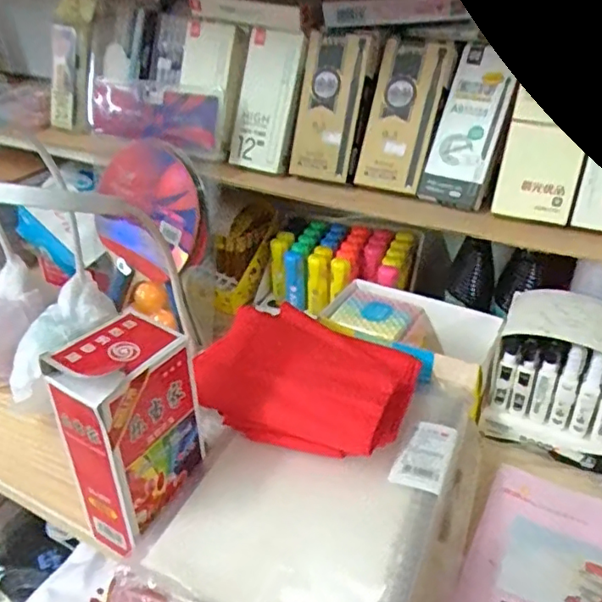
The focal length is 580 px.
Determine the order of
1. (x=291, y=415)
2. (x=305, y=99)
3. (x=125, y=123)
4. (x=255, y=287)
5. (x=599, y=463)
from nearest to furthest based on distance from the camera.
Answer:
(x=291, y=415) < (x=599, y=463) < (x=305, y=99) < (x=125, y=123) < (x=255, y=287)

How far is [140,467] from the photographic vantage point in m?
0.452

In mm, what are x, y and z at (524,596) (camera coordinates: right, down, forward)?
(177, 234, 461)

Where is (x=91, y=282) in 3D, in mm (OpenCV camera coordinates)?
(-253, -22, 704)

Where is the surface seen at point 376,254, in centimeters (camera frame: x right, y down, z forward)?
(9.9, -6.1, 76.4)

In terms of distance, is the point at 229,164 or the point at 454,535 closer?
the point at 454,535

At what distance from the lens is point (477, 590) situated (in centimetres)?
46.0

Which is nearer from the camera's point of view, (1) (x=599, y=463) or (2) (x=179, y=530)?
(2) (x=179, y=530)

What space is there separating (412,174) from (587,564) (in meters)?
0.390

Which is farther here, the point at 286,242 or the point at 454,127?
the point at 286,242

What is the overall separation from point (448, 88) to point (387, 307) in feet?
0.780

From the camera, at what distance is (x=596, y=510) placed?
0.532 m

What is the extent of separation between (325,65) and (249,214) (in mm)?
217

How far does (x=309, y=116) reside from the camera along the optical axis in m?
0.639

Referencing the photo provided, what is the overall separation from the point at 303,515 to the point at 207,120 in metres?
0.427

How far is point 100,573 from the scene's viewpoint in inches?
27.54

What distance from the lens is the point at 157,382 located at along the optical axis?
44.5 centimetres

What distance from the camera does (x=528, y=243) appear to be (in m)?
0.562

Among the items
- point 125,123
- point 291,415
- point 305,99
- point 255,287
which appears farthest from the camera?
point 255,287

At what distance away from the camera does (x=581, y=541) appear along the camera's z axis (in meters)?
0.505

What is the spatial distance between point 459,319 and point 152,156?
402 mm

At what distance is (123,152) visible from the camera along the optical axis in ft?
2.391

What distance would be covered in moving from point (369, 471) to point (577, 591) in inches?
7.44
